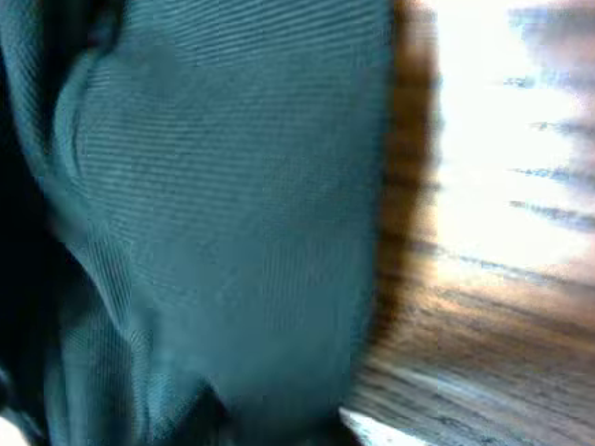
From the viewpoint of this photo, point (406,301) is 8.2 centimeters away.
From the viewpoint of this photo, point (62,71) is 8.8 centimeters away.
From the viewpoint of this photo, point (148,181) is 8.3 centimeters away.
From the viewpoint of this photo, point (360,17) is 6.7 centimeters away.
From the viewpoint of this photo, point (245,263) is 8.3 centimeters away.
